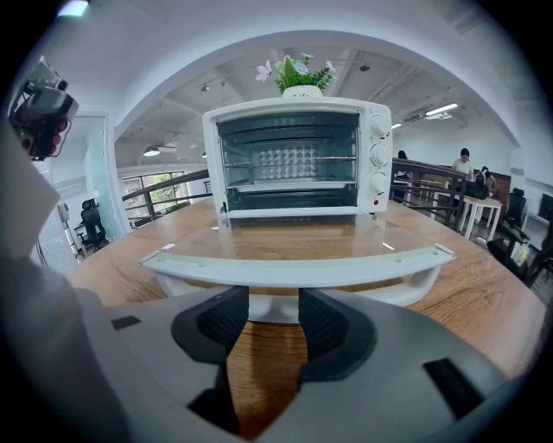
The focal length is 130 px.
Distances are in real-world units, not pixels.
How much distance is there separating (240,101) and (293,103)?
483.6 centimetres

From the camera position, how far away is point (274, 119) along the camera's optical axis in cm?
25.4

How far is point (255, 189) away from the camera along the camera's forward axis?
301 mm

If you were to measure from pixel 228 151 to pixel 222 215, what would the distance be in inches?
6.63

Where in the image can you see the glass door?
[295,239]

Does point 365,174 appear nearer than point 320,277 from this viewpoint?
No

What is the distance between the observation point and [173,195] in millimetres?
4710

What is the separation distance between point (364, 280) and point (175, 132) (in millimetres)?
6584

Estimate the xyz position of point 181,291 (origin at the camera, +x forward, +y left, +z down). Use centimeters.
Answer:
(11.7, 10.9, 8.2)

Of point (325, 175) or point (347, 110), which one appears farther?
point (325, 175)

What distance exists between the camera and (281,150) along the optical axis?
46.2cm

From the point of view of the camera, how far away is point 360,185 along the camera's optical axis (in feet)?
0.87

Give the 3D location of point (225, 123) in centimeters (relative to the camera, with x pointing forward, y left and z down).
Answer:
(24.3, 11.7, -21.6)

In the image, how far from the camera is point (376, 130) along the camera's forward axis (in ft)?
0.67

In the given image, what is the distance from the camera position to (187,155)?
458.2cm

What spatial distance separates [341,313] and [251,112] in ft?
1.09

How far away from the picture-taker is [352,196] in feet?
0.95

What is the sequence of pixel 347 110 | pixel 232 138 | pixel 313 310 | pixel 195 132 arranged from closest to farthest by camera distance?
pixel 313 310 → pixel 347 110 → pixel 232 138 → pixel 195 132
